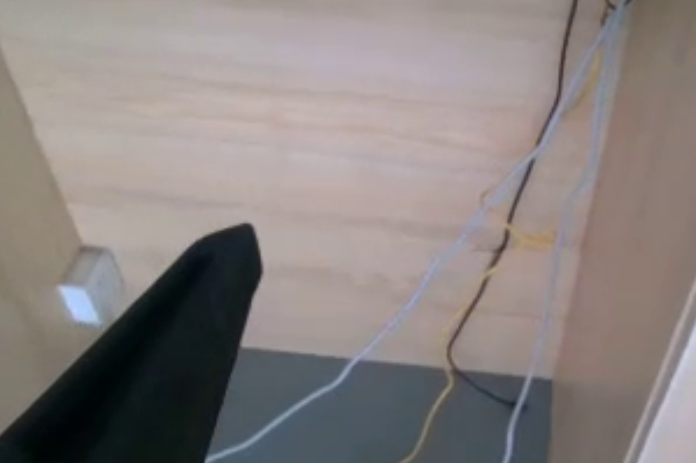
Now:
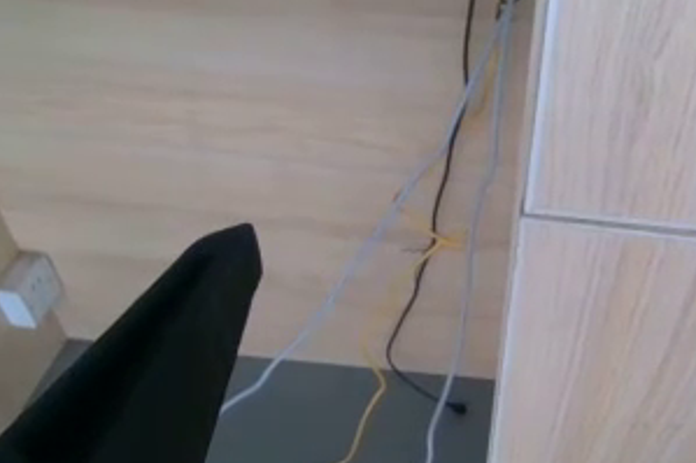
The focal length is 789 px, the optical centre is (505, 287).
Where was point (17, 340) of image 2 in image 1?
[79, 336]
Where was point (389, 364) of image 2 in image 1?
[451, 363]
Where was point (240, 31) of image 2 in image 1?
[336, 32]
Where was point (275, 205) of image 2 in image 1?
[355, 205]
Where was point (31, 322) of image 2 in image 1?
[94, 318]
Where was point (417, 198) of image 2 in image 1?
[494, 200]
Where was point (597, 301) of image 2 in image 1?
out of view
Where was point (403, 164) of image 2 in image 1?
[484, 165]
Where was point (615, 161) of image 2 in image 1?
out of view
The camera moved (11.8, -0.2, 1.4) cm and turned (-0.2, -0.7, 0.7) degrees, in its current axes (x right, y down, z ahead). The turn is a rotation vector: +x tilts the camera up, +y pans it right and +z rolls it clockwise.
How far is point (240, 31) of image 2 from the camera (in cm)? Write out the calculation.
In image 1: (336, 32)
Lens distortion: small
Without the rotation = (336, 32) rotated by (0.2, 0.7, -0.7) degrees = (343, 32)
Shift in x = 343 − 240 = 103 px
Pixels from centre = 343 − 505 = -162 px
Depth = (focal length × move right − pixels from centre × move ahead) ÷ shift = (789 × 11.8 − (-162) × 1.4) ÷ 103 = (9310.2 − (-226.8)) ÷ 103 = 9537 ÷ 103 = 92.6 cm
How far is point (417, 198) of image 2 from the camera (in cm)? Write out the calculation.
In image 1: (494, 200)
Lens distortion: small
Without the rotation = (494, 200) rotated by (0.2, 0.7, -0.7) degrees = (503, 197)
Shift in x = 503 − 417 = 86 px
Pixels from centre = 503 − 505 = -2 px
Depth = (focal length × move right − pixels from centre × move ahead) ÷ shift = (789 × 11.8 − (-2) × 1.4) ÷ 86 = (9310.2 − (-2.8)) ÷ 86 = 9313 ÷ 86 = 108.3 cm
